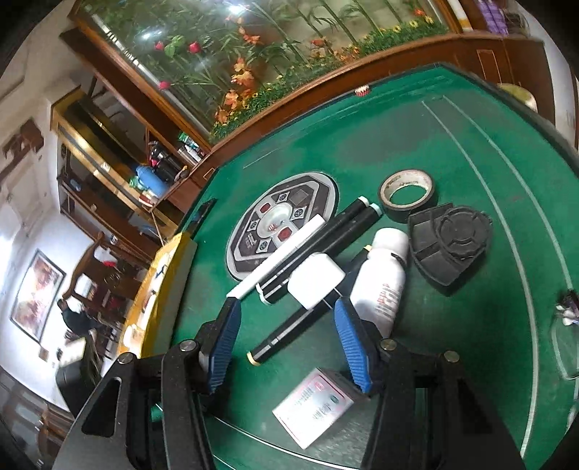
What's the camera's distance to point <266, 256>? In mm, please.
276 mm
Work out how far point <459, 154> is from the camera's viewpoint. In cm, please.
17.9 cm
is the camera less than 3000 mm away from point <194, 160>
Yes
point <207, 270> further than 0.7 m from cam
No
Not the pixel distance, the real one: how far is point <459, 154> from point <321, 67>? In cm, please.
113.1 cm
